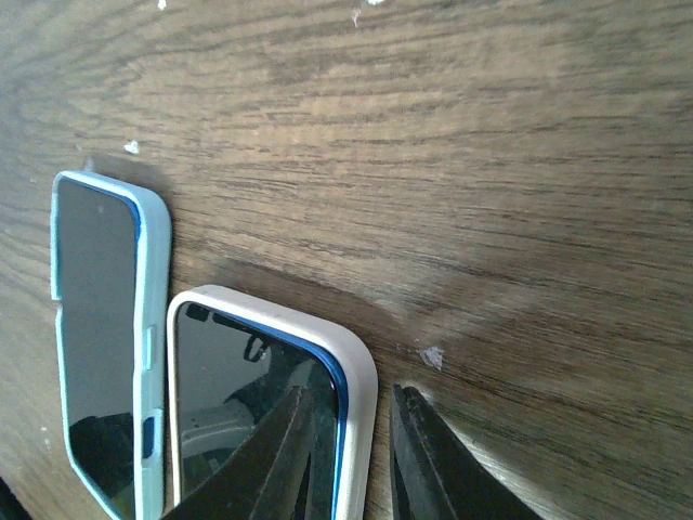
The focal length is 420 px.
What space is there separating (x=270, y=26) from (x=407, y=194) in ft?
0.208

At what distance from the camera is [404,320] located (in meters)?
0.102

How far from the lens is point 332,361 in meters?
0.099

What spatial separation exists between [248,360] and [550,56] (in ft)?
0.329

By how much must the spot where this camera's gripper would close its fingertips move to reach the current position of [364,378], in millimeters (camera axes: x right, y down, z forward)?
(3, -6, 6)

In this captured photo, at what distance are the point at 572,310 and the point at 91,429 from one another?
20.9 centimetres

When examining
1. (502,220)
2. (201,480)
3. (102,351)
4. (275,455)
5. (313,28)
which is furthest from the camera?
(102,351)

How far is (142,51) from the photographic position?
0.154 metres

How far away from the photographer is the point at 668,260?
2.77 inches

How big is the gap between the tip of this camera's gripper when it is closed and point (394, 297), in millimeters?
29

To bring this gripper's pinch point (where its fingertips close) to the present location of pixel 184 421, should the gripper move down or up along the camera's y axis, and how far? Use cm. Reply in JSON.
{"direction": "down", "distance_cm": 2.1}

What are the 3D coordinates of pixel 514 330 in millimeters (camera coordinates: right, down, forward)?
(35, 15, 87)

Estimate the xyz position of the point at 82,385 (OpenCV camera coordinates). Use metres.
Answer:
(-0.121, 0.058, 0.194)

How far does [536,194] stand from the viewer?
0.081 metres

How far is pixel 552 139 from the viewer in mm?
78

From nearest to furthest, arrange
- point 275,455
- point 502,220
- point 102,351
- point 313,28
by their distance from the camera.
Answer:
point 275,455
point 502,220
point 313,28
point 102,351

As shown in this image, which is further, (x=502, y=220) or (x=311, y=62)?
(x=311, y=62)

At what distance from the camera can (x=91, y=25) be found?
0.569 ft

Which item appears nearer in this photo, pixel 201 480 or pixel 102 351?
pixel 201 480

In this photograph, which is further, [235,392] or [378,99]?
[235,392]

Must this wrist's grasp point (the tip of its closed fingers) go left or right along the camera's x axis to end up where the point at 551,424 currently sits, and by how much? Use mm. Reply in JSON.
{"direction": "right", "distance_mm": 40}

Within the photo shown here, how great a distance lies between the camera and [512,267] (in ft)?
0.281

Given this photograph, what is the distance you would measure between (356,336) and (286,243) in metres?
0.034

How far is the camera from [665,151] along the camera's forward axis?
0.069 meters

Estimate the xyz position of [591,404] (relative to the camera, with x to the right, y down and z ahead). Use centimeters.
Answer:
(4.7, 2.8, 8.0)

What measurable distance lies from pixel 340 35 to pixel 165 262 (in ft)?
0.325

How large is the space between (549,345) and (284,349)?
0.201 ft
